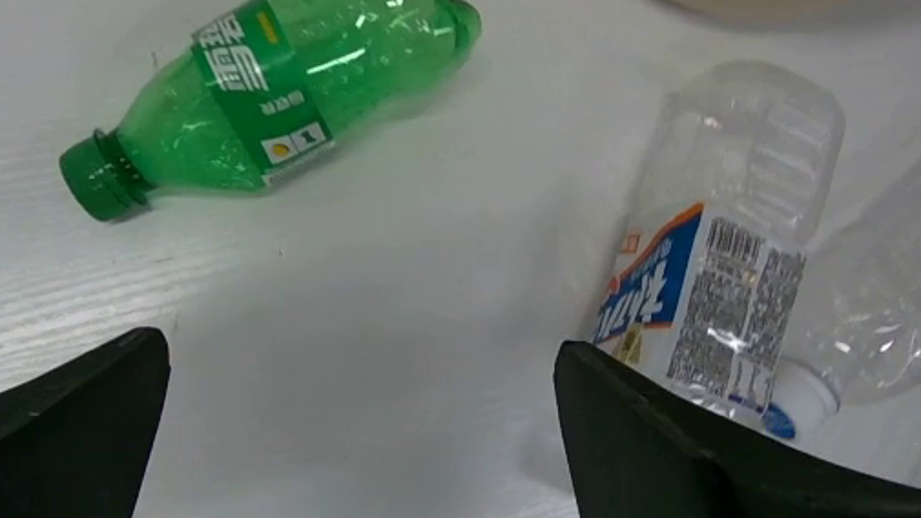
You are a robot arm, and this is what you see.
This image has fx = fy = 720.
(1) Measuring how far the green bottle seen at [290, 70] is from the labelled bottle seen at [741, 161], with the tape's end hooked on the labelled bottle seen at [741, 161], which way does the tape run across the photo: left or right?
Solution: left
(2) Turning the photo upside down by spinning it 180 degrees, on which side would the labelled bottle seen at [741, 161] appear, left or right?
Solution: left
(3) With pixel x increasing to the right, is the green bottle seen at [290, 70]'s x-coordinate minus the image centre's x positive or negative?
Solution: negative
